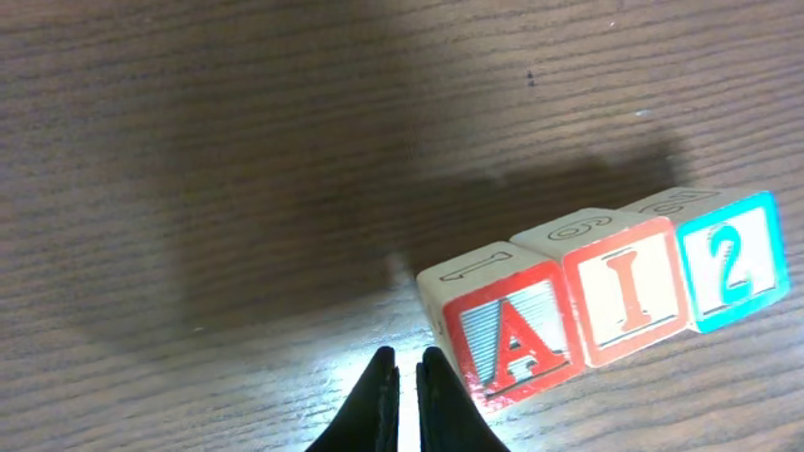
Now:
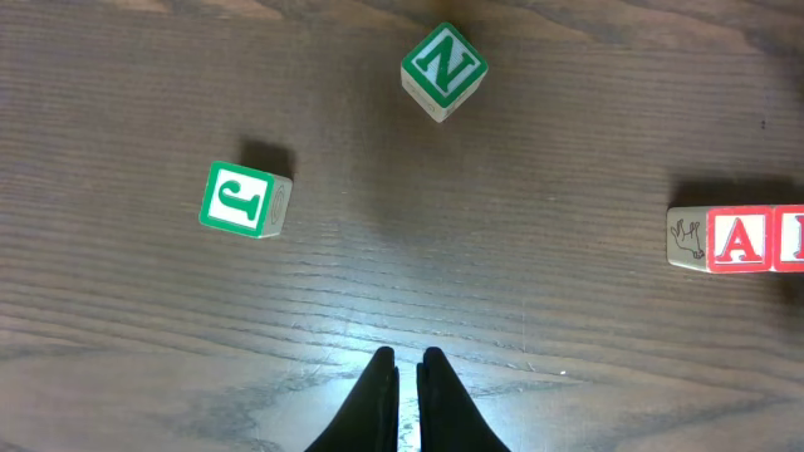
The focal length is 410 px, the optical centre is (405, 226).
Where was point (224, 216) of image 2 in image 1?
out of view
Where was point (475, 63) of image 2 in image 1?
out of view
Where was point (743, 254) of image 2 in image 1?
[531, 360]
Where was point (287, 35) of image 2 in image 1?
out of view
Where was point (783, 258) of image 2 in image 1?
[599, 339]
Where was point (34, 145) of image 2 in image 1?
out of view
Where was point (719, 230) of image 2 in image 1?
[474, 336]
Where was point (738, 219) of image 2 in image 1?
[503, 302]
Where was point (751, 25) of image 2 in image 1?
out of view
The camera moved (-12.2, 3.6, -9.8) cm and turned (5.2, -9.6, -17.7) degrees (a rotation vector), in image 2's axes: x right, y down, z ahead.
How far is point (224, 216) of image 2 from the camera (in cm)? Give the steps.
Match in image 1: out of view, so can't triangulate
Depth ≈ 18.5 cm
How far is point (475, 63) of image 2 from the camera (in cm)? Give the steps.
Match in image 1: out of view, so can't triangulate
Depth ≈ 18.2 cm
